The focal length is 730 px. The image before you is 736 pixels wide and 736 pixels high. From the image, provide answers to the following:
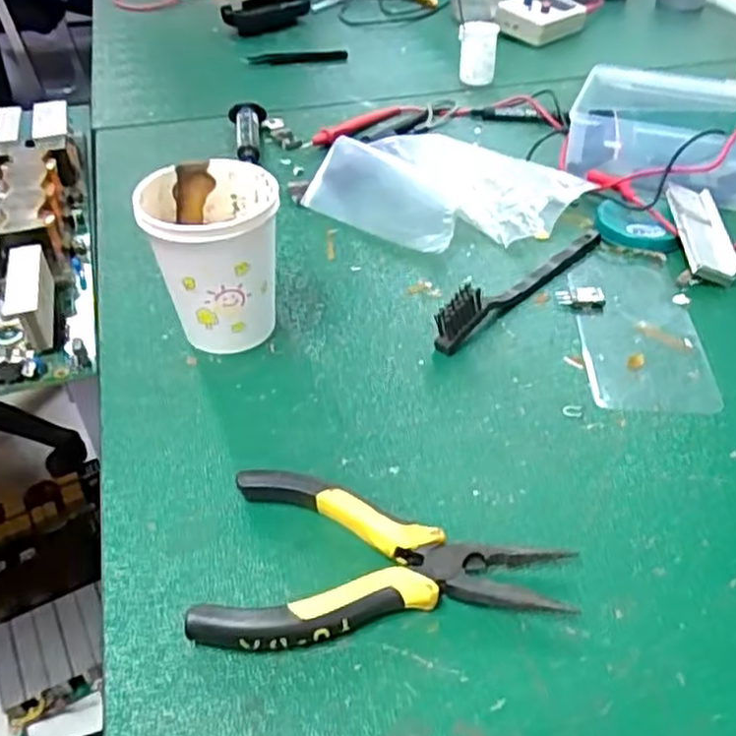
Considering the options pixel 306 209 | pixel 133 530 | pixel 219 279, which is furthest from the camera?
pixel 306 209

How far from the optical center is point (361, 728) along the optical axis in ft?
0.88

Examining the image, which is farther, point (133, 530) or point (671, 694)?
point (133, 530)

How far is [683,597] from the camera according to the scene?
300 mm

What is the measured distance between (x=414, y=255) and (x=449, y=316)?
0.323 feet

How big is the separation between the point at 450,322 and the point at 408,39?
569 mm

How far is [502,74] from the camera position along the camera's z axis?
82.1cm

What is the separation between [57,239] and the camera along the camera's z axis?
0.50 metres

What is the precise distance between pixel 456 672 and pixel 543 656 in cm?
3.5

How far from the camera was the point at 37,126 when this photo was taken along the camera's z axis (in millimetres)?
645

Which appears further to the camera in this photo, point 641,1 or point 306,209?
point 641,1

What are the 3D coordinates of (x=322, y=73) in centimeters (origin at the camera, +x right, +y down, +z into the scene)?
(-4.7, -30.8, 76.0)

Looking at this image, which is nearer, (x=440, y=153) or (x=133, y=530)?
(x=133, y=530)

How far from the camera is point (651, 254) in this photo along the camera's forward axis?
1.600 feet

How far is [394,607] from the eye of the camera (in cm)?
29.6

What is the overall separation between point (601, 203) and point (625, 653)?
34.5cm

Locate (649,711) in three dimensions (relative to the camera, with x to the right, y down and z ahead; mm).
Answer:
(105, 128, 267)

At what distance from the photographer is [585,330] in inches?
17.09

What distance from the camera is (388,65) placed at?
0.81m

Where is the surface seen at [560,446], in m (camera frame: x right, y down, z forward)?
(0.098, 0.040, 0.366)

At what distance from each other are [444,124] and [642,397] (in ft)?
1.22

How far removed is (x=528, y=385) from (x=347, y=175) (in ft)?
0.79

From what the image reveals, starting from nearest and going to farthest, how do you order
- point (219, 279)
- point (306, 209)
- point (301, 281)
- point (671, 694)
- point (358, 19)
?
point (671, 694) → point (219, 279) → point (301, 281) → point (306, 209) → point (358, 19)
